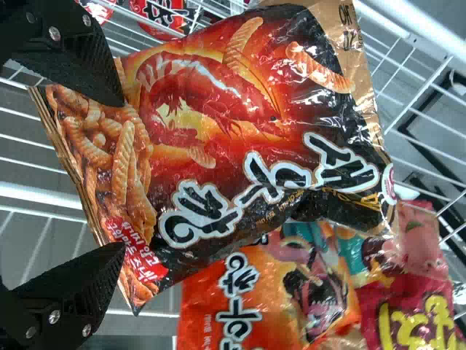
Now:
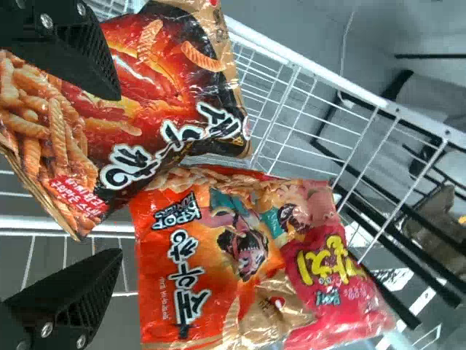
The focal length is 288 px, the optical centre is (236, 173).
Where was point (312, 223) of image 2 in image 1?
[407, 266]
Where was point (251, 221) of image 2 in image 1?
[329, 258]
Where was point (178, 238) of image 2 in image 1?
[234, 262]
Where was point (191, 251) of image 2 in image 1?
[248, 286]
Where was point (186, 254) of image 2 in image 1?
[242, 288]
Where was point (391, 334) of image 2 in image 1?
out of view
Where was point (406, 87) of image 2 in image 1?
out of view
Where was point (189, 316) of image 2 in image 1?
out of view
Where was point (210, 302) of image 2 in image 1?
out of view
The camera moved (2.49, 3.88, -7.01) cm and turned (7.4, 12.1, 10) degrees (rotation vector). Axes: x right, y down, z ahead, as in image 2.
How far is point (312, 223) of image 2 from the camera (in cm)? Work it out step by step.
Match in image 1: (407, 266)
Lens distortion: small
With the camera's turn undone = (407, 266) rotated by (-7.4, -12.1, -10) degrees = (354, 272)
Shift in y = 272 - 223 = 49 px
Pixels from centre = 272 - 173 = 99 px
Depth = (focal length * move down - pixels from centre * move ahead) / shift = (288 * 3.88 - 99 * (-7.01)) / 49 = (1117.44 - (-693.99)) / 49 = 1811.43 / 49 = 37.0 cm
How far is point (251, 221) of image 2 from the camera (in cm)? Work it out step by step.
Match in image 1: (329, 258)
Lens distortion: small
With the camera's turn undone = (329, 258) rotated by (-7.4, -12.1, -10) degrees = (284, 282)
Shift in y = 282 - 221 = 61 px
Pixels from centre = 282 - 173 = 109 px
Depth = (focal length * move down - pixels from centre * move ahead) / shift = (288 * 3.88 - 109 * (-7.01)) / 61 = (1117.44 - (-764.09)) / 61 = 1881.53 / 61 = 30.8 cm
